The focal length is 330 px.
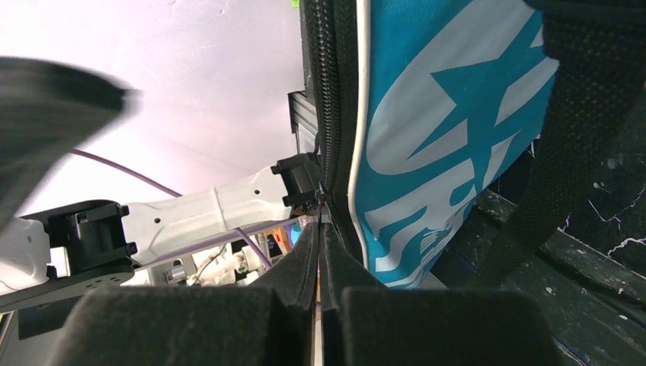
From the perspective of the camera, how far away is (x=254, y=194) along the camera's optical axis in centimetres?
42.3

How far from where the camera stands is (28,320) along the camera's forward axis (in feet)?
2.230

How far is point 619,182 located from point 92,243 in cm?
47.7

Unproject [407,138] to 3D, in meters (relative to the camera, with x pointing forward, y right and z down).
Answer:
(0.144, 0.037, -0.021)

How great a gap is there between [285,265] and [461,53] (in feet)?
0.337

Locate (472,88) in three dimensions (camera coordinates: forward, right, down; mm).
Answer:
(147, 67, -44)

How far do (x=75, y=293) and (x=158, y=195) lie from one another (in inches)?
14.43

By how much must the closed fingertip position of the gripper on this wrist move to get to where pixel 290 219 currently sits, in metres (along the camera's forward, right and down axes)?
(0.304, -0.043, 0.025)

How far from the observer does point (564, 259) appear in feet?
0.878

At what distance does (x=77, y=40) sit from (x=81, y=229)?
0.358m

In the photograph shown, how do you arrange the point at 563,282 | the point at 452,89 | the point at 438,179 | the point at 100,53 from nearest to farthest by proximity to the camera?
1. the point at 452,89
2. the point at 438,179
3. the point at 563,282
4. the point at 100,53

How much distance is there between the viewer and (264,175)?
435 millimetres

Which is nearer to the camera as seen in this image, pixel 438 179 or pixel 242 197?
pixel 438 179

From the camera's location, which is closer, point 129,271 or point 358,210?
point 358,210

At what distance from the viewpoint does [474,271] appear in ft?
1.179

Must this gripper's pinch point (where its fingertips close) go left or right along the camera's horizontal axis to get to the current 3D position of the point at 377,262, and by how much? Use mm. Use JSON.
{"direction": "right", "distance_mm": 36}

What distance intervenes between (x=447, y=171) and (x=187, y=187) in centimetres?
65.7

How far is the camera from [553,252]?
274 mm

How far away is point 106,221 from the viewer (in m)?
0.371

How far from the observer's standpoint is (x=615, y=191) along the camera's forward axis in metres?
0.218

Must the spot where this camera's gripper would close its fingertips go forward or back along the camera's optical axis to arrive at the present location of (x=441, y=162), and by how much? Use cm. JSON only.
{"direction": "forward", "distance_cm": 3.0}

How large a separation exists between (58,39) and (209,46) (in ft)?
0.767

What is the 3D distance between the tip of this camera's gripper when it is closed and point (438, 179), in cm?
8.3

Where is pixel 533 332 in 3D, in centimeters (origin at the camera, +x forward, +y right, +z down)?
(3.1, 2.0, 1.4)

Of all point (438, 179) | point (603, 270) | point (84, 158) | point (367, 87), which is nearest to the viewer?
point (367, 87)

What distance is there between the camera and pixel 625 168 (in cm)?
21.0

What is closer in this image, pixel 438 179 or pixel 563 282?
pixel 438 179
